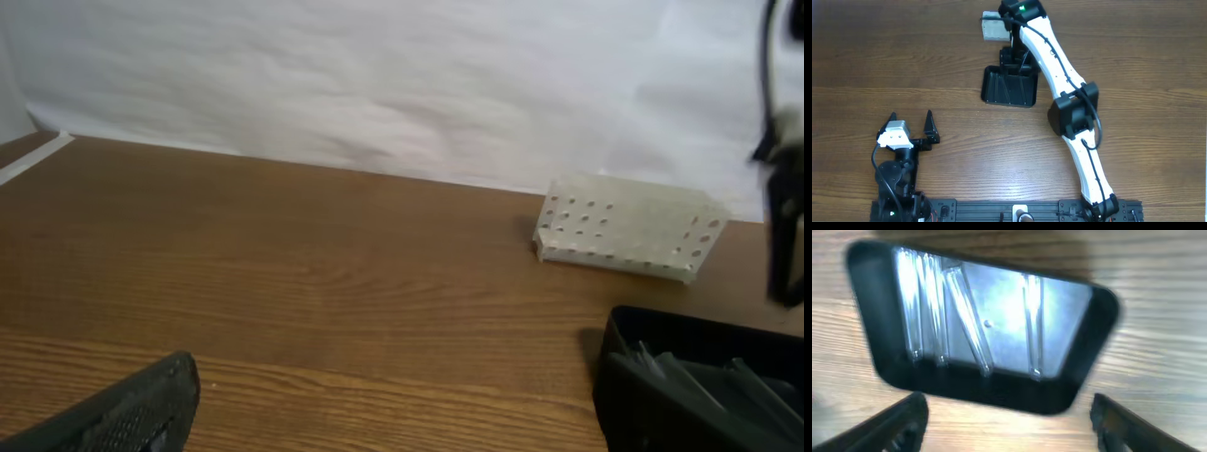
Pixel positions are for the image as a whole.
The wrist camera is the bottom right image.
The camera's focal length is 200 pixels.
Q1. How wide is the tray near (997, 394) from the gripper's point of view (inches)?
A1. 5.0 inches.

Q2. Quick question, how long is the tray near (997, 394) (inches)?
A2. 7.3 inches.

